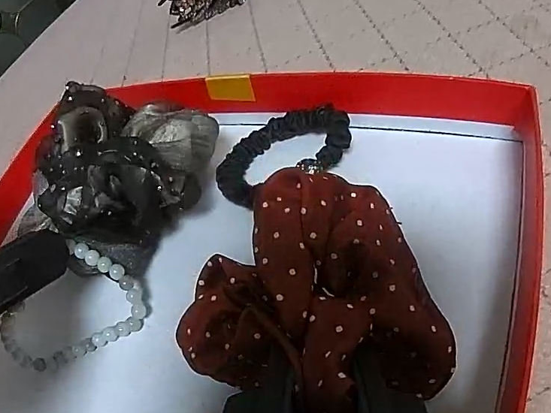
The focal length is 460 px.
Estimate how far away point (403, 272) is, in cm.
11.7
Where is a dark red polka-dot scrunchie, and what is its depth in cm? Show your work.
Location: (316, 288)
Endpoints: (231, 386), (413, 257)
Size in pixels = √((413 − 231)² + (386 − 257)²) = 223 px
Actual size ≈ 6.0 cm
Depth = focal length × actual size ÷ size in pixels = 460 × 6.0 ÷ 223 = 12.4 cm
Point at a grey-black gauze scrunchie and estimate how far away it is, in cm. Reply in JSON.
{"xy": [121, 168], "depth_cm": 16.2}
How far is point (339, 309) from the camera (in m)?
0.11
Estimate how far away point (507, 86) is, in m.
0.16
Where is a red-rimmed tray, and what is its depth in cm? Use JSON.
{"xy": [532, 243], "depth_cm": 12.8}
